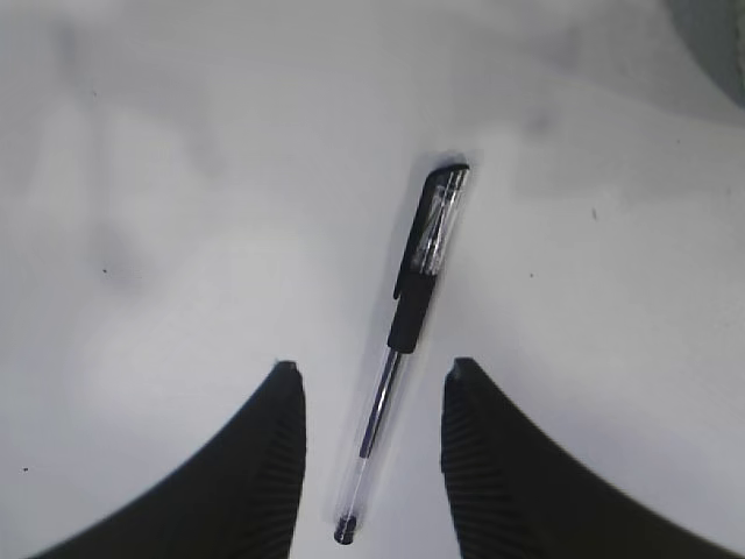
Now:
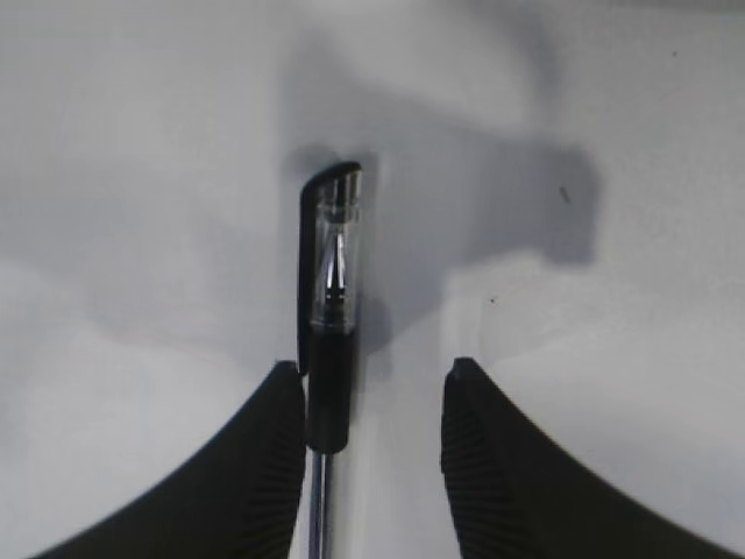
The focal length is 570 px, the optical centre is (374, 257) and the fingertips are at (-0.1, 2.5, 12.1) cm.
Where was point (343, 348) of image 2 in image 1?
[428, 283]
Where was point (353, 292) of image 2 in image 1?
[444, 248]
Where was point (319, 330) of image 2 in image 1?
[416, 265]
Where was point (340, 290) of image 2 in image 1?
[437, 243]
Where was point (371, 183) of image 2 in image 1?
[472, 180]
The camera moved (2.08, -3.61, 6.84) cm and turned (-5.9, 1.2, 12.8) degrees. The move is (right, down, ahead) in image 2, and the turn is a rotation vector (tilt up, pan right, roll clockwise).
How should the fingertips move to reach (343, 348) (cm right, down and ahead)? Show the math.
Same point in image 1: (428, 283)
Lens distortion: small
With the camera's turn undone = (428, 283) rotated by (5.9, -1.2, -12.8) degrees = (414, 213)
Shift in y = 213 - 348 = -135 px
Pixels from centre = 213 - 257 = -44 px
Depth = (focal length * move down - pixels from centre * move ahead) / shift = (570 * (-3.61) - (-44) * 6.84) / (-135) = (-2057.7 - (-300.96)) / (-135) = -1756.74 / (-135) = 13.0 cm
Right of the camera = (x - centre x) * depth / focal length = (343 - 374) * 13.0 / 570 = -0.7 cm
Down from the camera = (y - centre y) * depth / focal length = (348 - 257) * 13.0 / 570 = 2.1 cm
From the fingertips = (right, down, depth) - fingertips = (-0.7, 2.1, 13.0) - (-0.1, 2.5, 12.1) = (-0.6, -0.4, 0.9) cm
Between the fingers? maybe
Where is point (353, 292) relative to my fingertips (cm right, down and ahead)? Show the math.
Same point in image 1: (444, 248)
Lens distortion: small
With the camera's turn undone = (444, 248) rotated by (5.9, -1.2, -12.8) degrees = (422, 175)
Shift in y = 175 - 292 = -117 px
Pixels from centre = 175 - 257 = -82 px
Depth = (focal length * move down - pixels from centre * move ahead) / shift = (570 * (-3.61) - (-82) * 6.84) / (-117) = (-2057.7 - (-560.88)) / (-117) = -1496.82 / (-117) = 12.8 cm
Right of the camera = (x - centre x) * depth / focal length = (353 - 374) * 12.8 / 570 = -0.5 cm
Down from the camera = (y - centre y) * depth / focal length = (292 - 257) * 12.8 / 570 = 0.8 cm
From the fingertips = (right, down, depth) - fingertips = (-0.5, 0.8, 12.8) - (-0.1, 2.5, 12.1) = (-0.4, -1.7, 0.7) cm
Between the fingers? maybe
